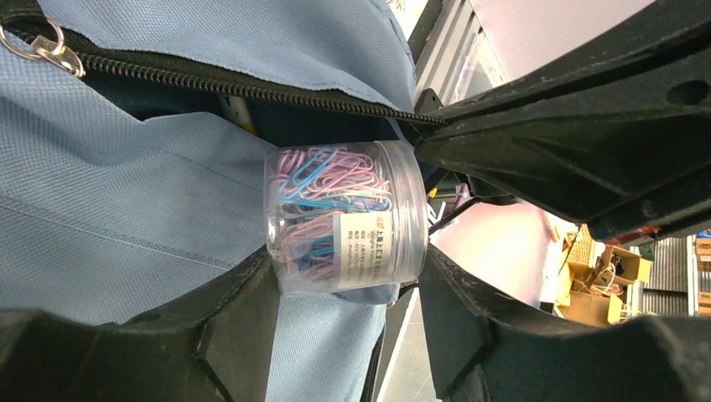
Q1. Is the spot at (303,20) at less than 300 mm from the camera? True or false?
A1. True

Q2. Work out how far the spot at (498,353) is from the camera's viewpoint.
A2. 63 mm

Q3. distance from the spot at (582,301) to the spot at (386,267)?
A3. 3077 mm

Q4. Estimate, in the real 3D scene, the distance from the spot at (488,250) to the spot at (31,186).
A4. 548 mm

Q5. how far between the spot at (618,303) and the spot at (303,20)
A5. 3217 mm

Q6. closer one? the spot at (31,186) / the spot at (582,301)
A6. The spot at (31,186)

